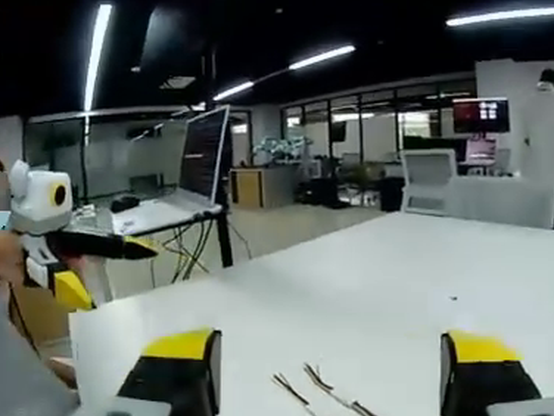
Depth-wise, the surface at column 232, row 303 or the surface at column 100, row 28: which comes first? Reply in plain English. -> Of the surface at column 100, row 28 and the surface at column 232, row 303, the one nearer the lens is the surface at column 232, row 303.
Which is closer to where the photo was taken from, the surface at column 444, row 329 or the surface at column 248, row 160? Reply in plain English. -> In the depth comparison of the surface at column 444, row 329 and the surface at column 248, row 160, the closer one is the surface at column 444, row 329.
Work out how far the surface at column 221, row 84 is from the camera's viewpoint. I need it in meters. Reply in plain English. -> The surface at column 221, row 84 has a depth from the camera of 5.429 meters.
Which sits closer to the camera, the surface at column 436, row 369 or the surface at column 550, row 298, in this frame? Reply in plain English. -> Looking at the surface at column 436, row 369 and the surface at column 550, row 298, the camera sits closer to the surface at column 436, row 369.
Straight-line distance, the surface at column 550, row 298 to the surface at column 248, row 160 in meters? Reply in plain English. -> The straight-line distance between the surface at column 550, row 298 and the surface at column 248, row 160 is 5.500 meters.
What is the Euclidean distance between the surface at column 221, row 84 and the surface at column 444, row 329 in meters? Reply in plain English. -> The direct distance between the surface at column 221, row 84 and the surface at column 444, row 329 works out to 5.748 meters.
